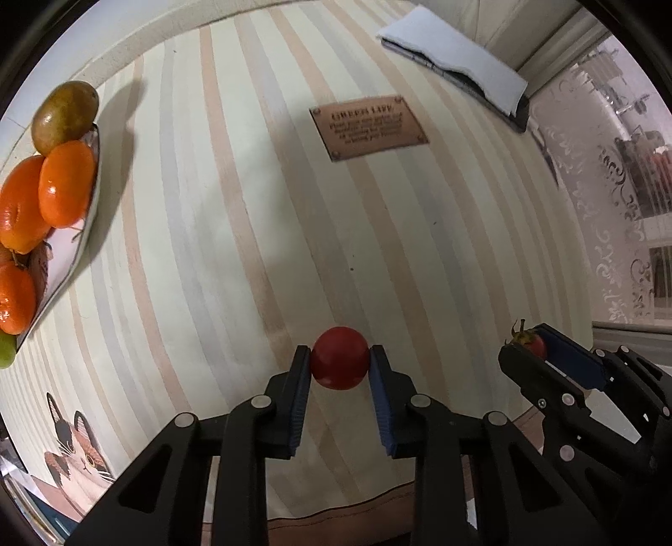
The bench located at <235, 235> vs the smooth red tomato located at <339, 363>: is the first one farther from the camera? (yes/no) yes
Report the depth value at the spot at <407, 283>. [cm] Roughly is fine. 15 centimetres
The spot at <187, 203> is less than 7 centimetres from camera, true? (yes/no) no
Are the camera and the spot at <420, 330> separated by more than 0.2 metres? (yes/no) no
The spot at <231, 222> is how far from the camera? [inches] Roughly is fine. 5 inches
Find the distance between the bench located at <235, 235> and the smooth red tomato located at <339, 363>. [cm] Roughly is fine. 9 centimetres
